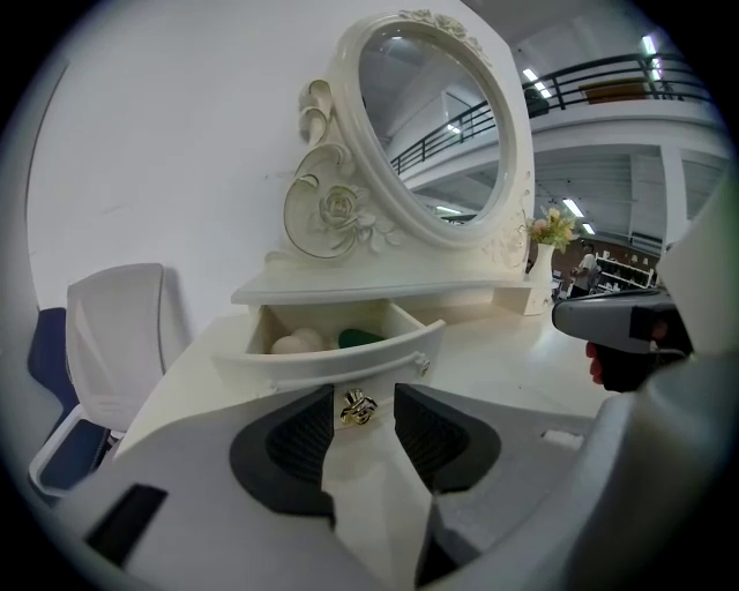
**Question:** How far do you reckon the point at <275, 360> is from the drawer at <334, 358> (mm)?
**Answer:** 36 mm

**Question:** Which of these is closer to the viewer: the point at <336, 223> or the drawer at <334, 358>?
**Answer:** the drawer at <334, 358>

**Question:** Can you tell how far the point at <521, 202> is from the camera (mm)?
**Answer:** 377 mm

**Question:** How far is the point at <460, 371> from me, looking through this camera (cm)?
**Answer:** 20.0 cm

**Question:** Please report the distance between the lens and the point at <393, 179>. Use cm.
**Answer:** 25.6 cm

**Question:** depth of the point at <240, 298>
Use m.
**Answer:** 0.142 m

